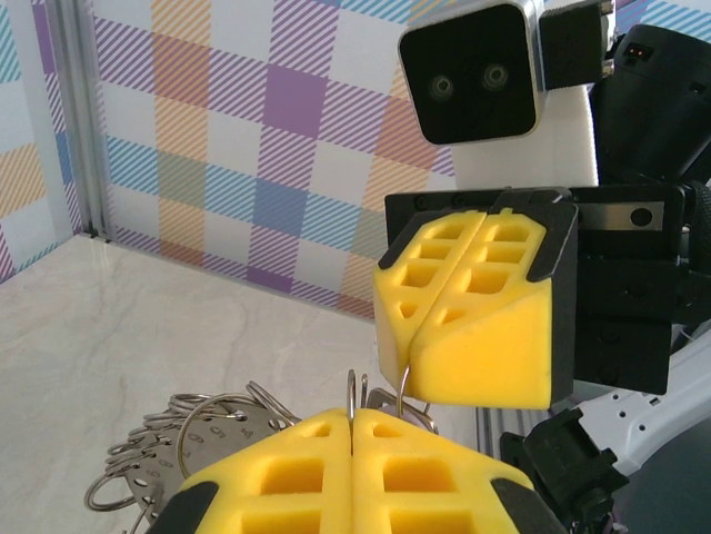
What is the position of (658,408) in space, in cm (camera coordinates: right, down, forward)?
(28.5, 12.9, 39.7)

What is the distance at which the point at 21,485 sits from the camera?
42.1 cm

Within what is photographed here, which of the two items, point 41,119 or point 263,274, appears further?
point 263,274

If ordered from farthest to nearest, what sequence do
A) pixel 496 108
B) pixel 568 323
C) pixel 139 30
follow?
pixel 139 30 → pixel 496 108 → pixel 568 323

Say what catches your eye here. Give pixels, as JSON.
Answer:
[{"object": "keyring", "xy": [211, 444]}]

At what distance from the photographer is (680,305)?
0.23 meters

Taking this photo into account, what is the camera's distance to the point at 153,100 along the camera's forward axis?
2.213 ft

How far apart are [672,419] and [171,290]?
0.65 meters

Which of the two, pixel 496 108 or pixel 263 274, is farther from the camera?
pixel 263 274

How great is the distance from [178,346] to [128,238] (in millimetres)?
339

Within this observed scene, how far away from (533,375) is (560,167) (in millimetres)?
88

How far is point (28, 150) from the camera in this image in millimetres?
632

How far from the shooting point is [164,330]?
2.023 feet

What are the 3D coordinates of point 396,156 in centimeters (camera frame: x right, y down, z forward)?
(6.9, -16.6, 64.7)

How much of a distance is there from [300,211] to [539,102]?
1.989ft

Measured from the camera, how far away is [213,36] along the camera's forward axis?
1.991 feet

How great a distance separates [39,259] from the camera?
68.3 centimetres

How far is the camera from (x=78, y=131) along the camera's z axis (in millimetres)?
693
